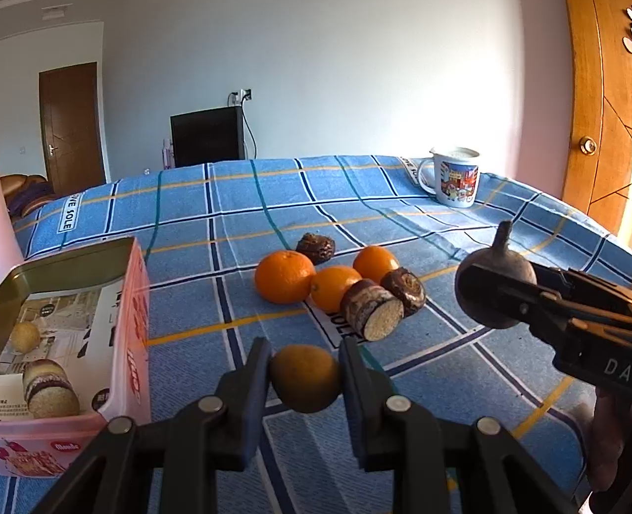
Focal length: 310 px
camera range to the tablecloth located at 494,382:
0.16 metres.
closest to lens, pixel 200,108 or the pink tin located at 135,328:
The pink tin located at 135,328.
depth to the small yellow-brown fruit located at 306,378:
0.10 metres.
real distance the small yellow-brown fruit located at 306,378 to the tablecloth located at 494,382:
0.14 metres.
